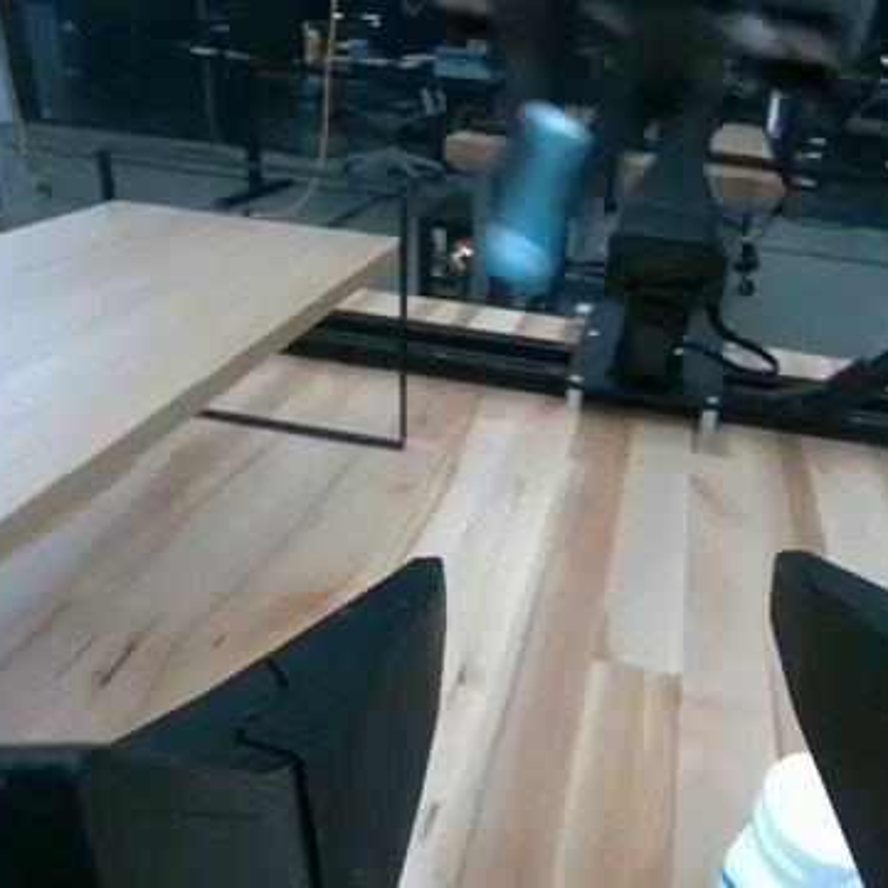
| the white bottle at (790, 849) forward distance from tips along the gripper's axis | 7.3 centimeters |
| jaw alignment to the white bottle at (790, 849) | 6.1 centimeters to the right, then 12.3 centimeters down |
